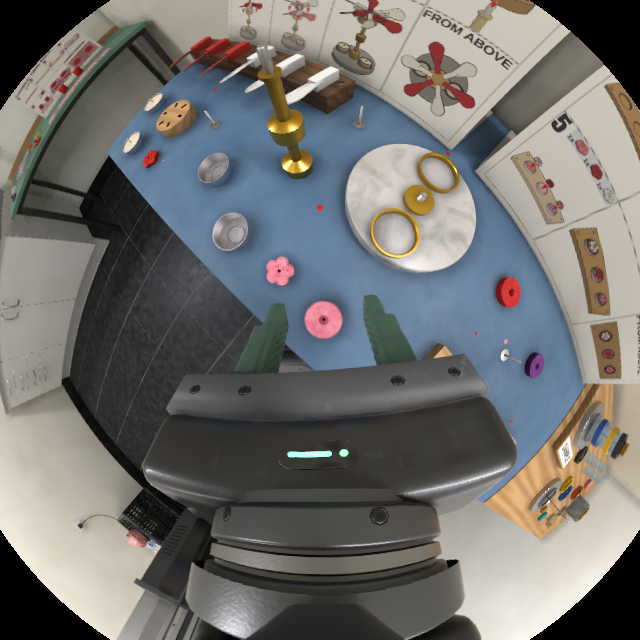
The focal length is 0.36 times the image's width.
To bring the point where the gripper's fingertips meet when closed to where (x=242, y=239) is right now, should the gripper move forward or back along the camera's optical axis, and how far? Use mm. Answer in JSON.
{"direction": "forward", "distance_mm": 48}

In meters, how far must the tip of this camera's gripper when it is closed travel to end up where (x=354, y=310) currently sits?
0.062

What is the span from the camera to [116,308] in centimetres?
108.6

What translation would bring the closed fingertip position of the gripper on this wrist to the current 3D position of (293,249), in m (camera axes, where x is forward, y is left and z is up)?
(0.049, 0.029, 0.061)

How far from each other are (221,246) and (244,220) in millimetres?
35

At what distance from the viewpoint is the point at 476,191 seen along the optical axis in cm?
19.1

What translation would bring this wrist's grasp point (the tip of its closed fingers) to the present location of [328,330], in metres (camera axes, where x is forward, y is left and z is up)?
(0.047, -0.004, -0.016)

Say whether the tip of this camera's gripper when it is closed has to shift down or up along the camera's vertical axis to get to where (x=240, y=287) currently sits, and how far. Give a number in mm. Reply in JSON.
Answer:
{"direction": "up", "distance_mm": 26}

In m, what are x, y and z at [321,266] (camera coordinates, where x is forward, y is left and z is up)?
(0.214, -0.001, 0.051)

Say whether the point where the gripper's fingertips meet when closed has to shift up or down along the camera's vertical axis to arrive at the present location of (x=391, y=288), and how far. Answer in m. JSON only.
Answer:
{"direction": "up", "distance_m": 0.024}

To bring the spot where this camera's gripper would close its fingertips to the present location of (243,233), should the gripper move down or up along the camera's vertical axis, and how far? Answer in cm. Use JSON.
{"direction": "up", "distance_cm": 8.0}

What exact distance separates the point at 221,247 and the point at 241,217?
0.036m

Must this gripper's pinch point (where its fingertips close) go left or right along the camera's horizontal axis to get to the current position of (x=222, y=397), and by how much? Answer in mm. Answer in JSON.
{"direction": "left", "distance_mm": 36}

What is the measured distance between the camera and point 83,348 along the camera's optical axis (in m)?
1.161

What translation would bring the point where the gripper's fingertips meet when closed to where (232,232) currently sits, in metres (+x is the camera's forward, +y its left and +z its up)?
(0.048, 0.092, 0.083)

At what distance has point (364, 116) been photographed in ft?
0.610

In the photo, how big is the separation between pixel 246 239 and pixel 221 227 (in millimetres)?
38

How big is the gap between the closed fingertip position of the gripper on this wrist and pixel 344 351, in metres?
0.074

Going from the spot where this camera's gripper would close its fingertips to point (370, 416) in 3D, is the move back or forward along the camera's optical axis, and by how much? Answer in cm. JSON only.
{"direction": "back", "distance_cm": 10.5}

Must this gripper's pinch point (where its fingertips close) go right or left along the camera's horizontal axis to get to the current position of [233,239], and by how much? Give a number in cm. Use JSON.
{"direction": "left", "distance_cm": 9.1}
